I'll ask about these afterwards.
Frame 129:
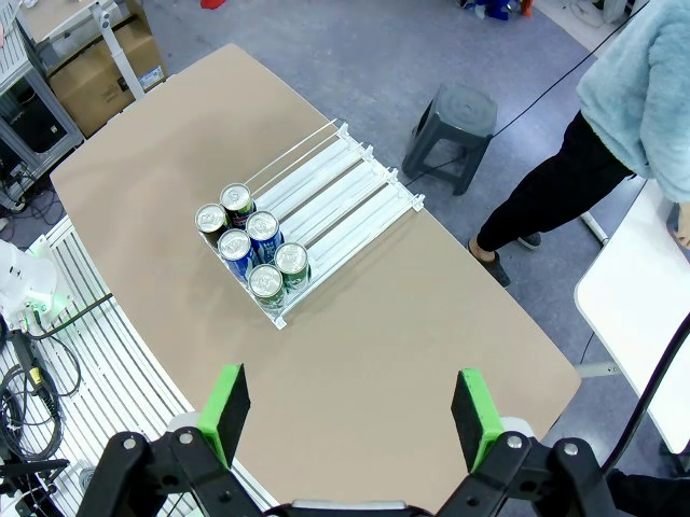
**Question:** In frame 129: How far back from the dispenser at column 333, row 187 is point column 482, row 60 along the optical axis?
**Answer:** 1.30 m

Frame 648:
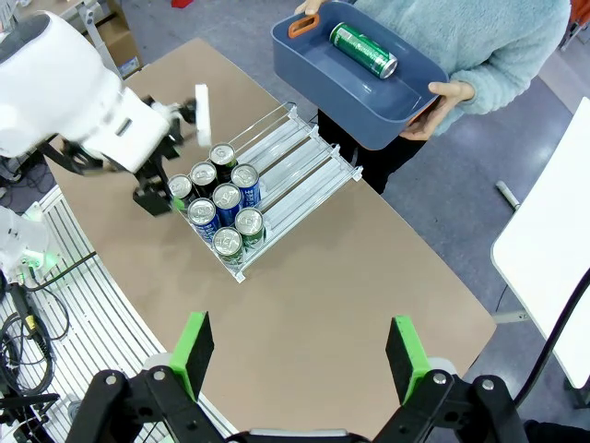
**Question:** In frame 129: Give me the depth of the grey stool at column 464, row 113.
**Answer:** 1.44 m

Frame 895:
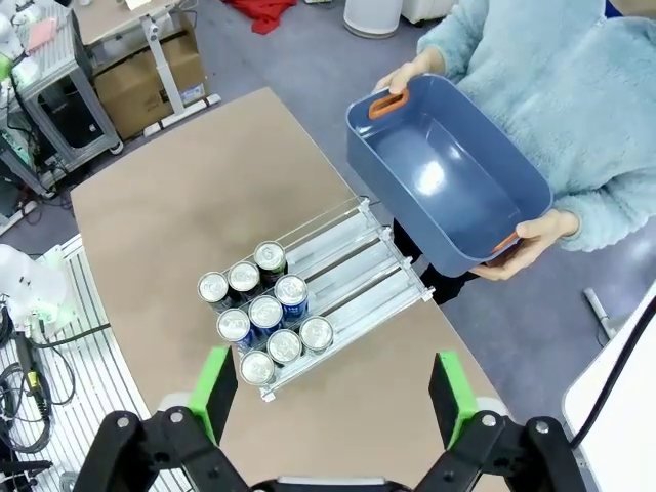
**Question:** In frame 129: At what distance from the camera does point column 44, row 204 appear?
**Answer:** 1.64 m

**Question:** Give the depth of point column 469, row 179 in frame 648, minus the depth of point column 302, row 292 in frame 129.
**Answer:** 1.14 m

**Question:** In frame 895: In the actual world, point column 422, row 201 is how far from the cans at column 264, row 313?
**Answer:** 0.29 m

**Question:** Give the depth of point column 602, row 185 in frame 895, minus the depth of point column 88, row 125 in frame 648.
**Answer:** 0.20 m

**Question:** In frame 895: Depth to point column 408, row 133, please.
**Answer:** 0.58 m

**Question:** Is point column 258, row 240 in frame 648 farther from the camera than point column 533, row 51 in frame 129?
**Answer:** nope

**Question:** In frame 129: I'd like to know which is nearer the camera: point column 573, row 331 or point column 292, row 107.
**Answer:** point column 292, row 107

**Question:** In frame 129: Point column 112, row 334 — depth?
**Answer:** 0.79 m

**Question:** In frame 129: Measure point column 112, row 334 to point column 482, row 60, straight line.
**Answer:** 2.41 m

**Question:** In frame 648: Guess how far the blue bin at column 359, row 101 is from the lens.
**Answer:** 0.50 m

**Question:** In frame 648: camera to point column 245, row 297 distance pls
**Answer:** 0.69 m

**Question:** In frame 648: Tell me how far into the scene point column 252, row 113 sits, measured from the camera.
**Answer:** 0.82 m

